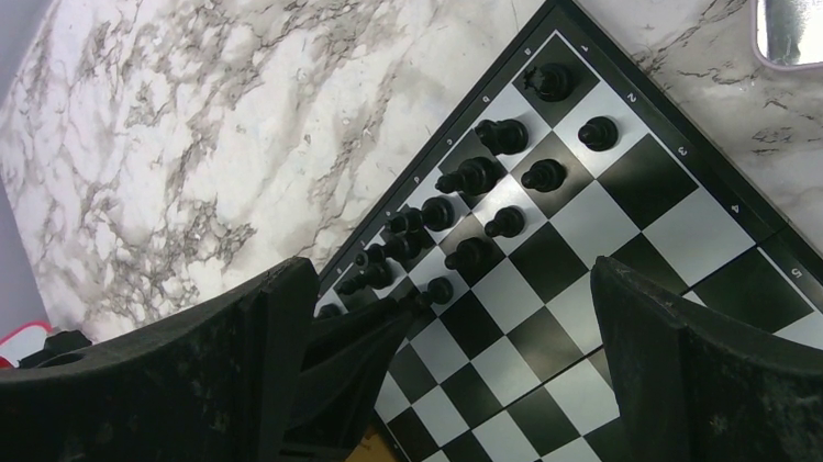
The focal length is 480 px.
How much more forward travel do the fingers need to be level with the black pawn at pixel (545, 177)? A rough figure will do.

3 inches

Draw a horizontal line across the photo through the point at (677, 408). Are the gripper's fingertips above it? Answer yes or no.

Yes

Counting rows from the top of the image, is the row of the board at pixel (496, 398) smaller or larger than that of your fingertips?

Larger

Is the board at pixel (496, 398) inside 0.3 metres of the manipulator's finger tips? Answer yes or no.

Yes

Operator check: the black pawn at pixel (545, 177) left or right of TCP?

Right

